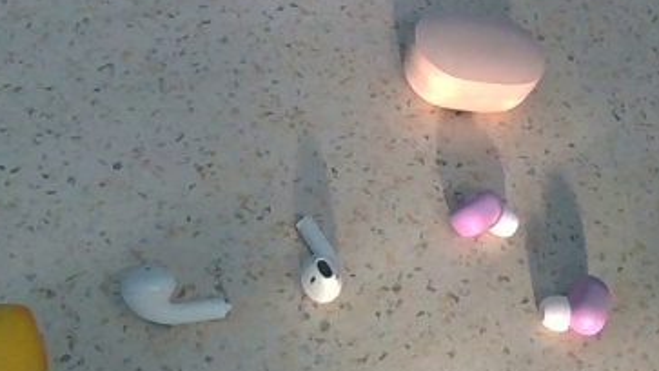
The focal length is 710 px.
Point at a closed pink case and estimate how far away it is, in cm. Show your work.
Location: (474, 62)
Edges: (405, 62), (543, 62)
Apparent size = 543 − 405 = 138 px
Actual size ≈ 6.0 cm
Distance = focal length × actual size / apparent size = 710 × 6.0 / 138 = 30.9 cm
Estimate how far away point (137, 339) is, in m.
0.211
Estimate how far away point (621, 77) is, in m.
0.348
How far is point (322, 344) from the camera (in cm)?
22.6
